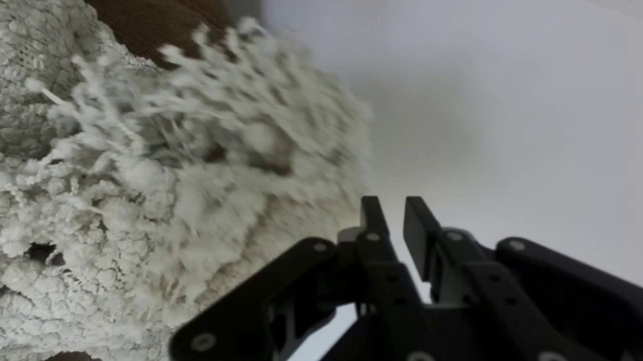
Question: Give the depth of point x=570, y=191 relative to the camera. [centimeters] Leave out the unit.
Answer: 54.3

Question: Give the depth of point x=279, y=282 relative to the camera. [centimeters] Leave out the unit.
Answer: 10.2

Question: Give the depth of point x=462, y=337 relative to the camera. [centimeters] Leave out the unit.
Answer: 8.5

